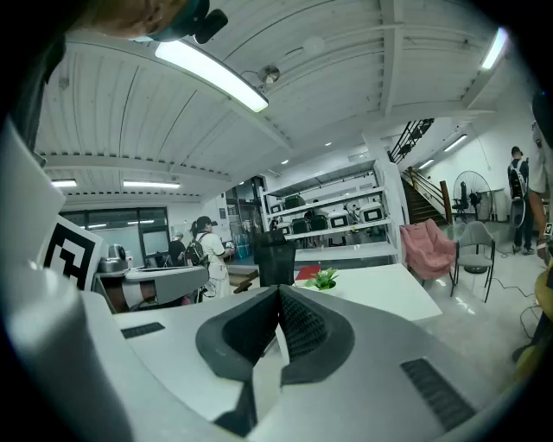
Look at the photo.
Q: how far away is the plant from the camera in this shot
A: I'd say 0.61 m.
